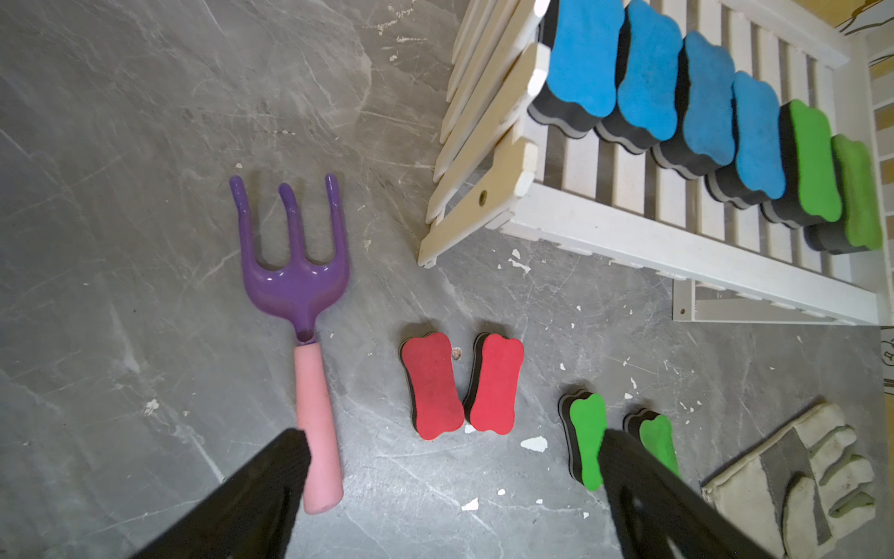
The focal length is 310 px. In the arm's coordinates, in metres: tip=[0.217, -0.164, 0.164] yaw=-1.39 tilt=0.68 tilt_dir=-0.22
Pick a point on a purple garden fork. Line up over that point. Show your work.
Purple garden fork: at (293, 292)
Going straight down, the gripper lands at: (388, 370)
Gap right in the picture ≈ -0.071 m
Gap up in the picture ≈ 0.056 m
Picture right, in the arm's axes = (cos(yaw), sin(yaw)) = (cos(-1.39), sin(-1.39)) = (0.180, -0.984)
Picture up, in the arm's axes = (-sin(yaw), cos(yaw)) = (0.984, 0.180)
Move = gap right · picture right + gap up · picture up = -0.071 · (0.180, -0.984) + 0.056 · (0.984, 0.180) = (0.042, 0.080) m
Target = tip + move = (0.217, -0.164) + (0.042, 0.080) = (0.259, -0.084) m
Length of the move = √(0.042² + 0.080²) = 0.090 m
Lined up already (within 0.02 m)? 0.090 ≥ 0.02, so no
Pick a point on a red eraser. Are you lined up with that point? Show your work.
Red eraser: at (426, 354)
Going straight down, the gripper lands at: (388, 370)
Gap right in the picture ≈ 0.026 m
Gap up in the picture ≈ 0.013 m
Picture right, in the arm's axes = (cos(yaw), sin(yaw)) = (cos(-1.39), sin(-1.39)) = (0.180, -0.984)
Picture up, in the arm's axes = (-sin(yaw), cos(yaw)) = (0.984, 0.180)
Move = gap right · picture right + gap up · picture up = 0.026 · (0.180, -0.984) + 0.013 · (0.984, 0.180) = (0.017, -0.023) m
Target = tip + move = (0.217, -0.164) + (0.017, -0.023) = (0.234, -0.187) m
Length of the move = √(0.017² + (-0.023)²) = 0.029 m
Lined up (within 0.02 m)? 0.029 ≥ 0.02, so no
